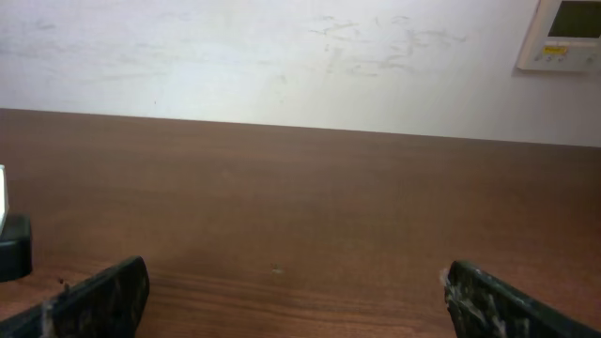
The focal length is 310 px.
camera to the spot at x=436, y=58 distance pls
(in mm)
It's 542 millimetres away.
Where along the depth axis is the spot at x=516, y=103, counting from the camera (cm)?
Around 56.7 centimetres.
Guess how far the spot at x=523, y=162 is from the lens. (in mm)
About 530 millimetres from the camera.
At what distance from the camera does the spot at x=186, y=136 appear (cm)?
Roughly 57.5 centimetres.
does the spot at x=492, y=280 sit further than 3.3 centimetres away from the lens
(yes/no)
yes
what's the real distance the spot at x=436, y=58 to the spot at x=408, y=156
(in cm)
Around 18.2 centimetres, point to point.
